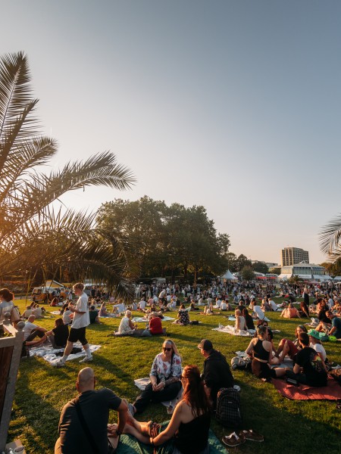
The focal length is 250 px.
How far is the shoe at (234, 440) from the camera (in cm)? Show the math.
Opposite edges: (224, 444), (241, 436)
Real size across the view: about 25.6 cm
Apparent size = sqrt((241 - 224)^2 + (444 - 436)^2) = 19 px
Depth = focal length * real size / apparent size = 250 * 25.6 / 19 = 336.8 cm
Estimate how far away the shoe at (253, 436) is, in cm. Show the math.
Opposite edges: (239, 433), (264, 438)
Real size across the view: about 34.7 cm
Apparent size = sqrt((264 - 239)^2 + (438 - 433)^2) = 25 px
Depth = focal length * real size / apparent size = 250 * 34.7 / 25 = 347.0 cm
